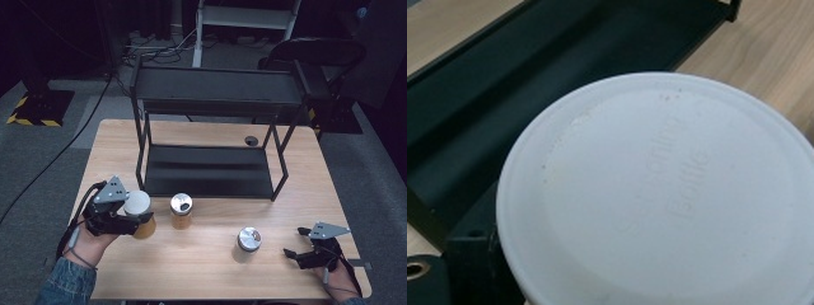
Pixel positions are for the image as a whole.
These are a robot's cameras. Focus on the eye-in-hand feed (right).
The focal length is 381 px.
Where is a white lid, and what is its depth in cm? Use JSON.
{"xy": [668, 222], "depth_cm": 7.5}
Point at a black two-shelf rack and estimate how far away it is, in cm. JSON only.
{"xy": [484, 108], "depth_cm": 36.3}
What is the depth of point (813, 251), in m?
0.072
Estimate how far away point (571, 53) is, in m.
0.411
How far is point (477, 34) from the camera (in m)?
0.427
